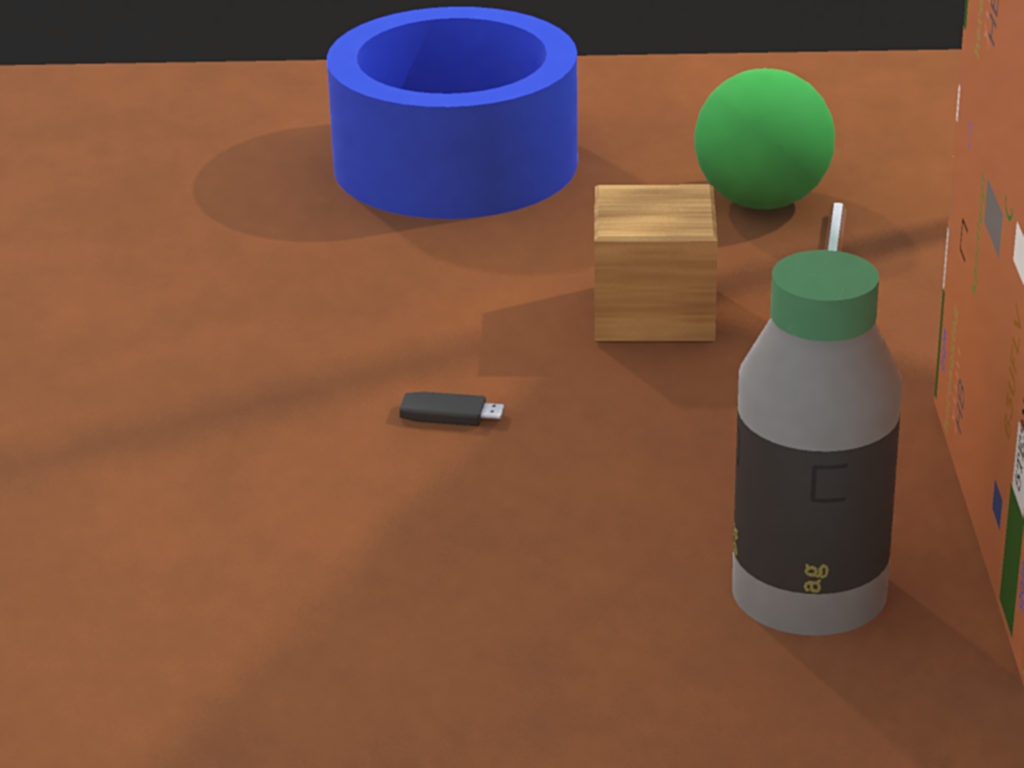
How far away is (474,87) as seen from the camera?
1.04 metres

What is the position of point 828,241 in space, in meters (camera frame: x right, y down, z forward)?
(0.120, -0.054, 0.937)

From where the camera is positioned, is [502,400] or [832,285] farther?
[502,400]

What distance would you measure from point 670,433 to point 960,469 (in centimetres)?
9.8

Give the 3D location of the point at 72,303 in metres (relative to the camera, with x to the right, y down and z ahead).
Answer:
(-0.163, -0.030, 0.917)

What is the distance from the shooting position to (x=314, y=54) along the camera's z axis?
4.879 feet

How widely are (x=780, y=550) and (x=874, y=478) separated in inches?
1.38

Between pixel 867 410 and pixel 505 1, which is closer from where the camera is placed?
pixel 867 410

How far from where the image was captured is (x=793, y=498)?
27.94 inches

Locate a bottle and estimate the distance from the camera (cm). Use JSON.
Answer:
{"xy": [816, 451], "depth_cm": 70.0}

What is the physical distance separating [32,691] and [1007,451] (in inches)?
11.50

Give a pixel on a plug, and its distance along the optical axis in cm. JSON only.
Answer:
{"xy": [449, 408], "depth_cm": 83.7}

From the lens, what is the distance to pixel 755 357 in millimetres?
708

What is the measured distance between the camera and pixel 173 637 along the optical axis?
73.8 centimetres

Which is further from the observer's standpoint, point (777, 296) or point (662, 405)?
point (662, 405)

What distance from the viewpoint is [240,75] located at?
1.09 meters

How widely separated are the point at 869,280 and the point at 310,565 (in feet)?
0.65

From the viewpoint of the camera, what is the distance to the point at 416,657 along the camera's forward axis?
2.386 feet

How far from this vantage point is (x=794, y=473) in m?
0.70
